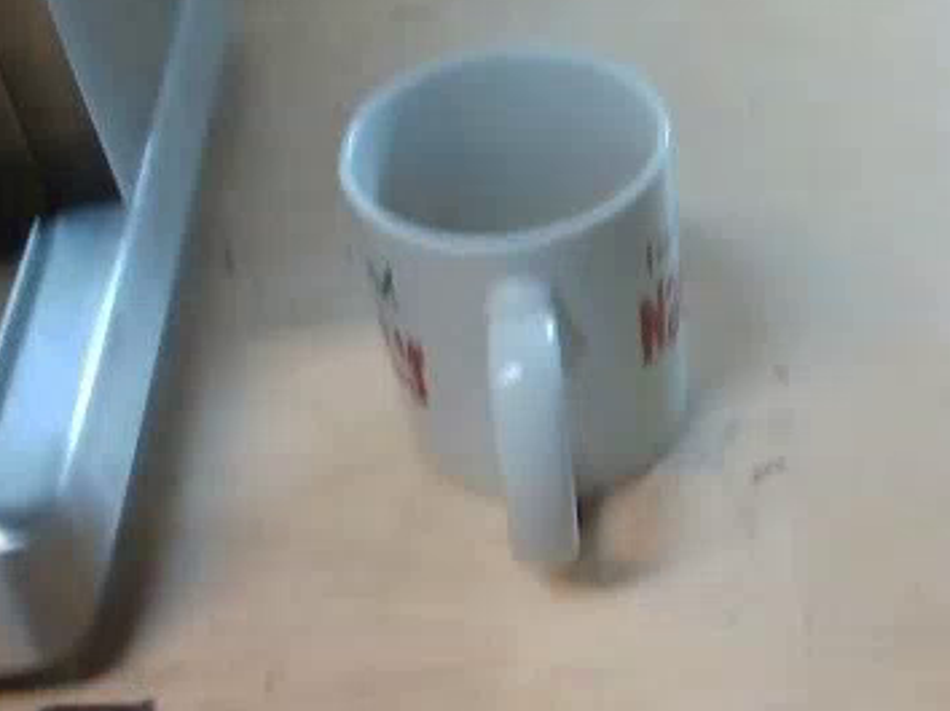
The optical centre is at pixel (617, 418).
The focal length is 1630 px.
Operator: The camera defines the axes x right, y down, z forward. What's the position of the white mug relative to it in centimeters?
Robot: (-3.1, -6.8, 45.2)
